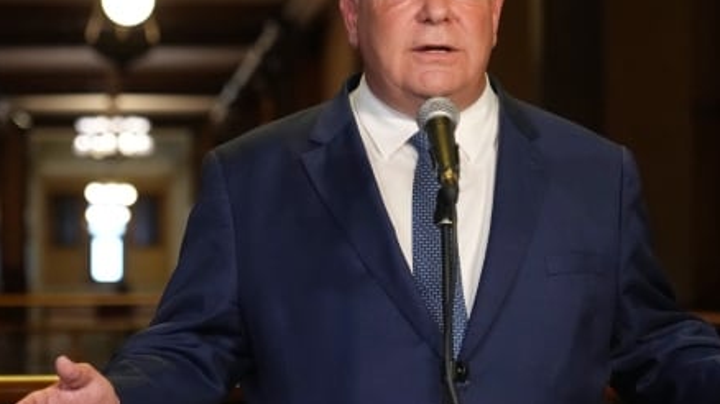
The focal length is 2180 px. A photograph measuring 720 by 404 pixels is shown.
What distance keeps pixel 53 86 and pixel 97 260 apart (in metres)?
17.2

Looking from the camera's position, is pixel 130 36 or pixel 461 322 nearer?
pixel 461 322

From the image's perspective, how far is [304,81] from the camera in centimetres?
2286

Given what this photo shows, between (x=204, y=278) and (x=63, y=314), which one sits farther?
(x=63, y=314)

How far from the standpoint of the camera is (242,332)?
110 inches

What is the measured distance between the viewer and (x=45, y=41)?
2337 centimetres

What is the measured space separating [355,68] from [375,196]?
13.1m

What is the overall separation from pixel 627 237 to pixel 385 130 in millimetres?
339

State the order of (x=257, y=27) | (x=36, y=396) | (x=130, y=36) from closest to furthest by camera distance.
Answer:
(x=36, y=396), (x=130, y=36), (x=257, y=27)

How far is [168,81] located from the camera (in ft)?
100

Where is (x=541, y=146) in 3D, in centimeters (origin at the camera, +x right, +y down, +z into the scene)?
(23, -7, 280)

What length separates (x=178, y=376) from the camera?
2.69 metres

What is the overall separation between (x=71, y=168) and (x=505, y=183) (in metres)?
46.2

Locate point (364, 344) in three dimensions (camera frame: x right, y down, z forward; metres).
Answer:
(0.01, 0.17, 2.66)

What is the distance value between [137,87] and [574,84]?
20.7 meters

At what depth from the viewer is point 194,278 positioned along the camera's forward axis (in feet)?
9.07

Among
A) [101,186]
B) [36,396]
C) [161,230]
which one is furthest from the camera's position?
[161,230]

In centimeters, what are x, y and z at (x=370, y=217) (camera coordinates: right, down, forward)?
(1, 2, 271)

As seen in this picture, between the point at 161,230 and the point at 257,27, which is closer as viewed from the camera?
the point at 257,27

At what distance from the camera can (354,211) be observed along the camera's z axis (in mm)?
2725

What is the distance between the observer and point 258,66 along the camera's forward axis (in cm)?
2539

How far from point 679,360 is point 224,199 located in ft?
2.01

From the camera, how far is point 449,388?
2417 millimetres
